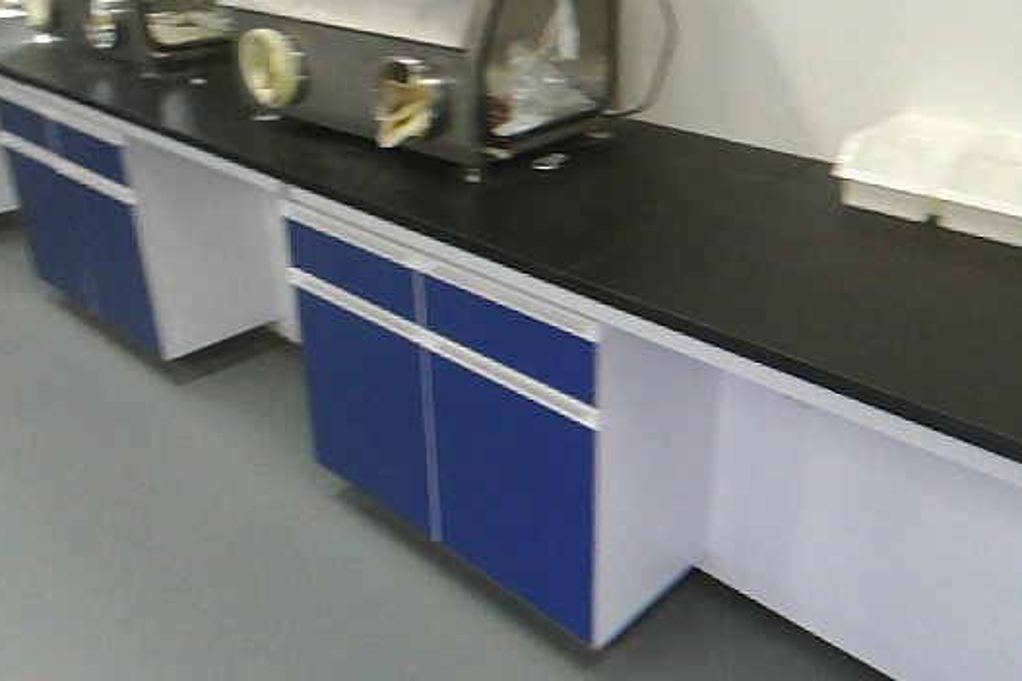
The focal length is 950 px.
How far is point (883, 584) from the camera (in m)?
1.587
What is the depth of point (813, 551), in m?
1.660
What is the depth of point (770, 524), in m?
1.710
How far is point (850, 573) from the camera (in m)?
1.629
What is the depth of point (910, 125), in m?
1.681
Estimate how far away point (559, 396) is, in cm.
145.9
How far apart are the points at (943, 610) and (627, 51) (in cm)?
123.9
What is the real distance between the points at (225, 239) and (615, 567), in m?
1.506
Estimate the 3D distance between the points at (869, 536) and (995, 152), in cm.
66.5
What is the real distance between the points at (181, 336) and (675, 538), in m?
1.528
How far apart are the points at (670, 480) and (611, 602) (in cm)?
23.3
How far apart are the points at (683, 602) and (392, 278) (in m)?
0.849
